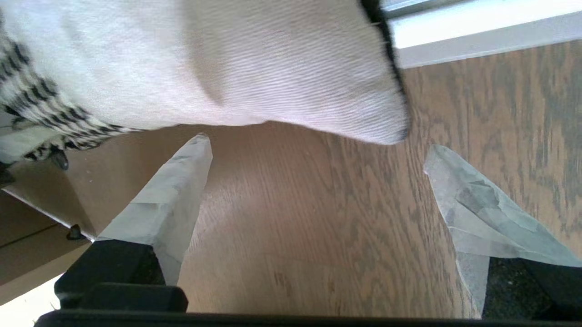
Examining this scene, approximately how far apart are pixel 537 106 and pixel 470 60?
2.24 inches

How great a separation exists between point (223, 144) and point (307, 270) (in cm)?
19.8

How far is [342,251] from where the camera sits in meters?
0.344

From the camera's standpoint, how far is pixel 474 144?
23.8 centimetres

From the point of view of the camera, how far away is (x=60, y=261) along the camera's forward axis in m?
0.641

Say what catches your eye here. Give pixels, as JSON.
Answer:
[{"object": "cushion", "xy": [273, 68]}]

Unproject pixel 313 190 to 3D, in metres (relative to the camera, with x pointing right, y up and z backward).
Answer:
(0.023, -0.030, -0.335)

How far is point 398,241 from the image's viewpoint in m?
0.302

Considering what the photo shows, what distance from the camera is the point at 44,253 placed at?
0.644 metres

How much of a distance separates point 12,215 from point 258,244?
816 millimetres

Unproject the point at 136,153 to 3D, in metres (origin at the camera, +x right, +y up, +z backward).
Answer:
(-0.268, 0.019, -0.498)

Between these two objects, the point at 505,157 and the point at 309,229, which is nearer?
the point at 505,157

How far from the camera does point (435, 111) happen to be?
24.4cm

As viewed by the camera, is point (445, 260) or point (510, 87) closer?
point (510, 87)

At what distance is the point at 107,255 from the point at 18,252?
830mm

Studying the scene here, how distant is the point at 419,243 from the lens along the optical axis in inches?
11.45

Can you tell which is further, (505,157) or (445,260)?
(445,260)

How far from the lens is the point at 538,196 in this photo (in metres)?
0.226
